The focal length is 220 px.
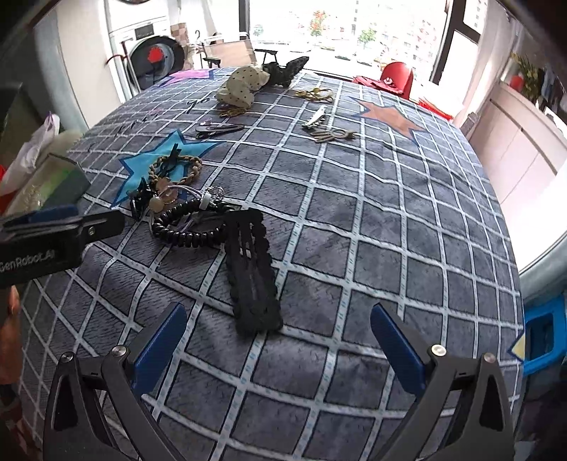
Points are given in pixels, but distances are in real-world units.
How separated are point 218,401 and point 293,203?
14.9 cm

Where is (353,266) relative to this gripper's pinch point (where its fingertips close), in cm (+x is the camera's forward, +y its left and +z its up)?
(1.3, -5.0, 2.0)

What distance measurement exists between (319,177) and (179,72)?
58.4 centimetres

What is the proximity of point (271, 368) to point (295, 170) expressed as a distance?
0.160 metres

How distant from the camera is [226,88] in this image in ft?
0.822

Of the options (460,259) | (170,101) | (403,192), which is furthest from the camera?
(170,101)

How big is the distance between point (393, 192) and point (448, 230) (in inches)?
2.66

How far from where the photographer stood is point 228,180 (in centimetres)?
18.1

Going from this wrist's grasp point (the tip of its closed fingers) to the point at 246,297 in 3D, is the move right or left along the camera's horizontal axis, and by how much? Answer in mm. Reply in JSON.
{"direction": "left", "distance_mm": 19}

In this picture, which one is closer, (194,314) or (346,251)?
(194,314)

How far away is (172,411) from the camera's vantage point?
3.48 inches

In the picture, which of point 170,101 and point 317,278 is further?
point 170,101

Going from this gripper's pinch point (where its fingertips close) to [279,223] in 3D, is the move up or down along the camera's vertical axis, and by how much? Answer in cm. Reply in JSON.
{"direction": "up", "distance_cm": 5.0}

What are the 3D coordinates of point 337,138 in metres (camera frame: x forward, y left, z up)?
(0.223, -0.069, 0.118)

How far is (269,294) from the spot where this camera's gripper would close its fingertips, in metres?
0.008

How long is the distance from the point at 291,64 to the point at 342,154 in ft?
0.722

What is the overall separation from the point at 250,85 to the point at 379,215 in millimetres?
248

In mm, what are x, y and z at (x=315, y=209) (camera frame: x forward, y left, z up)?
(167, -29, 26)

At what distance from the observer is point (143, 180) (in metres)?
0.163

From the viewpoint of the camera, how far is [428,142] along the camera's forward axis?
25.0 cm

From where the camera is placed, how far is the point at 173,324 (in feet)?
0.306

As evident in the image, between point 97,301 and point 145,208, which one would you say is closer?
point 97,301

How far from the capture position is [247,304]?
12.1 centimetres

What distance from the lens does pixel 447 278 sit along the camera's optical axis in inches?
5.38

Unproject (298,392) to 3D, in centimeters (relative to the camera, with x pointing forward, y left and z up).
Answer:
(10.1, -1.2, -8.4)

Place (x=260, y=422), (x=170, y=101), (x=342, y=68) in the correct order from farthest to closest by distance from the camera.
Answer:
1. (x=342, y=68)
2. (x=170, y=101)
3. (x=260, y=422)

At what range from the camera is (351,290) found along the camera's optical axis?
0.436 feet
